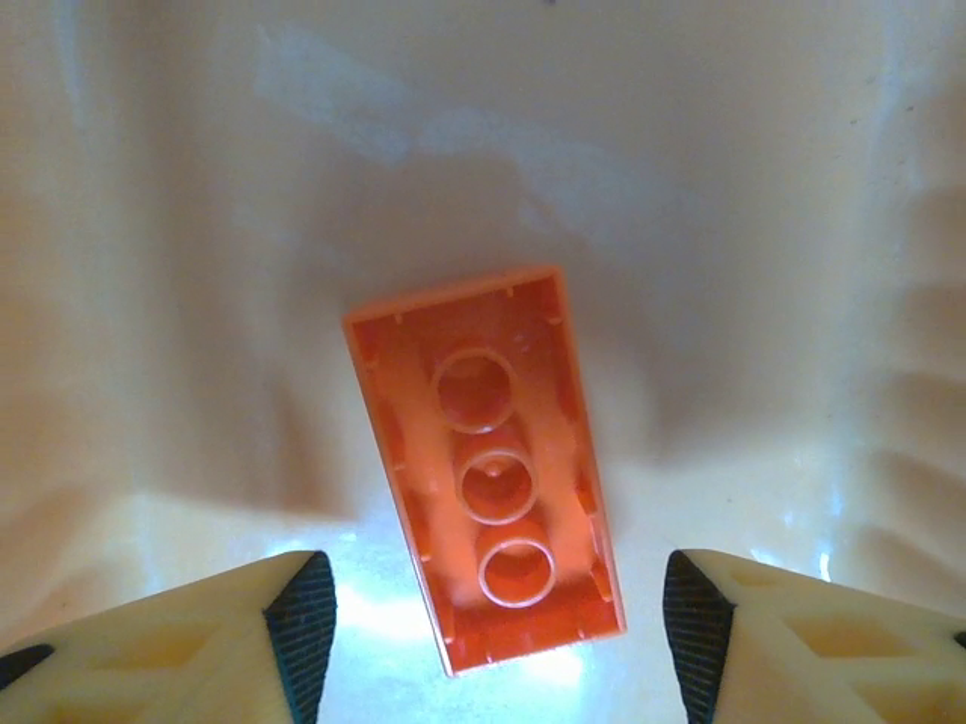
Relative move from jaws to the orange lego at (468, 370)? -> 5 mm left / 33 mm up / 8 mm forward
